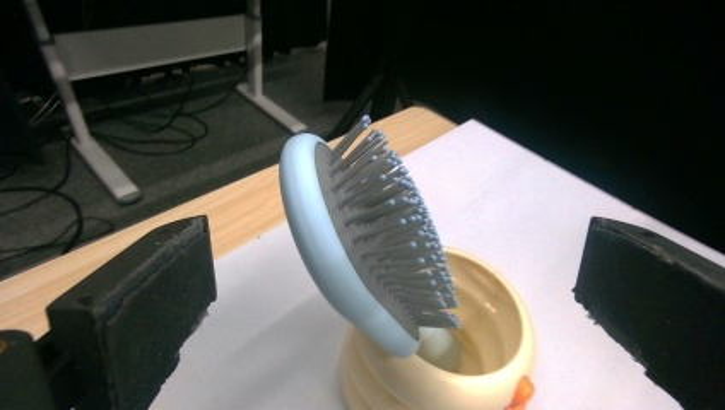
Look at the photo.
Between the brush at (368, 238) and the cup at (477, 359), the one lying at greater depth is the cup.
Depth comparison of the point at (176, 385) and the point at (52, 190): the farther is the point at (52, 190).
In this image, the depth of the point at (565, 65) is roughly 87 centimetres.
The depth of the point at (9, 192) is 116 centimetres.
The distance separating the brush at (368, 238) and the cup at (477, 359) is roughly 17 centimetres.
